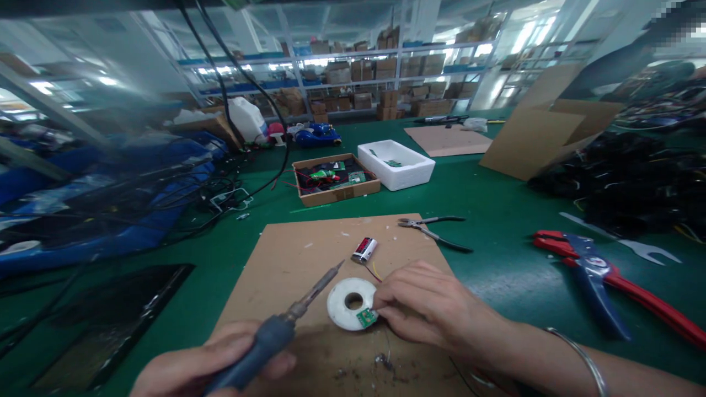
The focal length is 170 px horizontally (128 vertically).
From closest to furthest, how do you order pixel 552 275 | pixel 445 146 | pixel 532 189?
pixel 552 275 → pixel 532 189 → pixel 445 146

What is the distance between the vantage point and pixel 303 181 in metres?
0.485

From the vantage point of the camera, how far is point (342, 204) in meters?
0.406

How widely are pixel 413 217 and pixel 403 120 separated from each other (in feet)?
2.871

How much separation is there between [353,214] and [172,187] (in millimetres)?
431

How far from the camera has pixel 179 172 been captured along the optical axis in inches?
16.78

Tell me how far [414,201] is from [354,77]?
4.008 metres

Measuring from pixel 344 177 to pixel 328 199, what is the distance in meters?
0.107

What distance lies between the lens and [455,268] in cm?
26.2

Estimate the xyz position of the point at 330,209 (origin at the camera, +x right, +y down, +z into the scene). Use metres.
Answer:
(-0.054, 0.039, 0.392)

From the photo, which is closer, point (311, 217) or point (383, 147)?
point (311, 217)

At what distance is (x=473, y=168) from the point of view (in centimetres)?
49.8

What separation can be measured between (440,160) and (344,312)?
57.4 centimetres

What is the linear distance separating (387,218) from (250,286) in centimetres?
26.9

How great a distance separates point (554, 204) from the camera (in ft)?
1.187

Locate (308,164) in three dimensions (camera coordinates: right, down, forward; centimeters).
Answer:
(-13.7, -12.7, 51.5)

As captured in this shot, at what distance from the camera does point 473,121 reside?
765mm

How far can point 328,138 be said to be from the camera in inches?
27.95

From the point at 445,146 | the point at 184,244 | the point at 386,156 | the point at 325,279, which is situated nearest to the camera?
the point at 325,279

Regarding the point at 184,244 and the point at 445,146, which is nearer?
the point at 184,244

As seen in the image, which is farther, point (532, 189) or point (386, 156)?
point (386, 156)

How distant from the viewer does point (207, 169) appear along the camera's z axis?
1.814ft

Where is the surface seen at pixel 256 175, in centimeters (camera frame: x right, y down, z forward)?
(-33.1, -9.9, 58.5)
